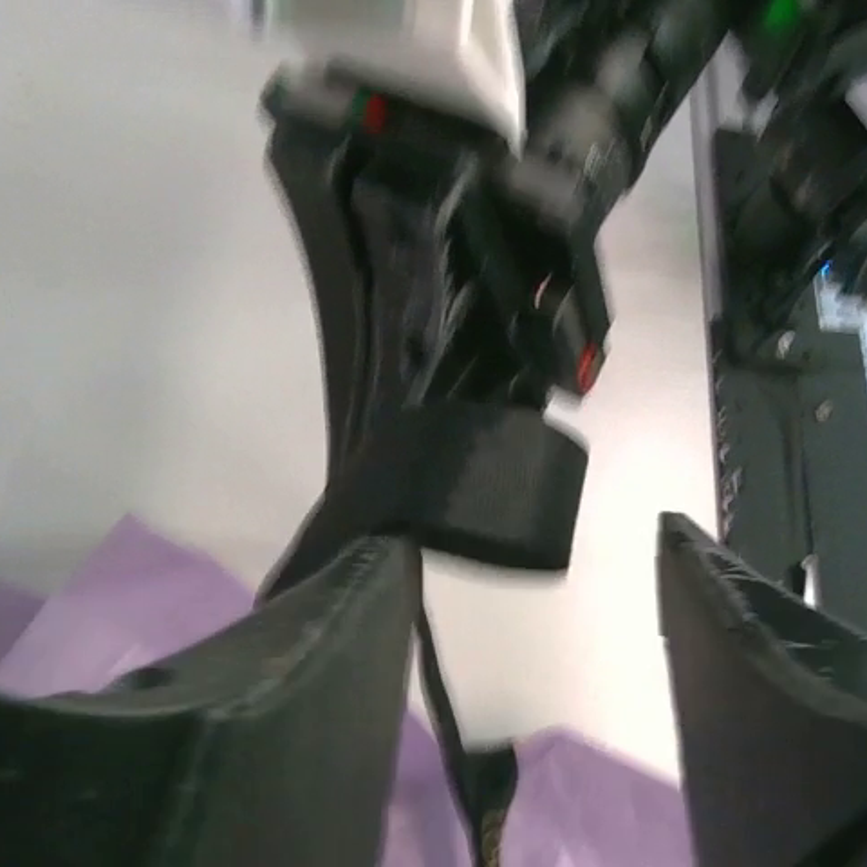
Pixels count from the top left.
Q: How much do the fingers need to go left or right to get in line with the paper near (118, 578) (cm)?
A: Estimate: 17.7 cm left.
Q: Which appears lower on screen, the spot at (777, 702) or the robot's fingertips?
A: The spot at (777, 702) is lower in the photo.
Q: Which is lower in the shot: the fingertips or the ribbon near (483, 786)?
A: In the shot, the ribbon near (483, 786) appears lower than the fingertips.
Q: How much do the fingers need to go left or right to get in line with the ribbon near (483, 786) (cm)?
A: Estimate: 2.7 cm left.
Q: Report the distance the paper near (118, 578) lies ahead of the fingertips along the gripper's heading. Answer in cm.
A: 7.9 cm or so.
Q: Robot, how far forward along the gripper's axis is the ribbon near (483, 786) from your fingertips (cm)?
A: Roughly 2.3 cm ahead of the tips.
